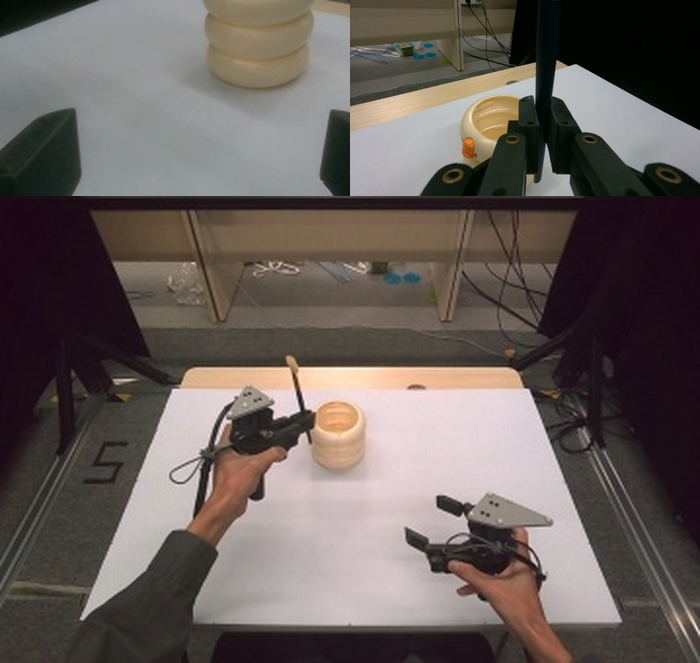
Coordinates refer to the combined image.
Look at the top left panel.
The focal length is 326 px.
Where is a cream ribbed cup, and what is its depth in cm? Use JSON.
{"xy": [259, 20], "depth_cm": 27.2}
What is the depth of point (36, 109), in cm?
33.6
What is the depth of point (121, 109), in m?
0.32
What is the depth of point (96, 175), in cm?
25.3
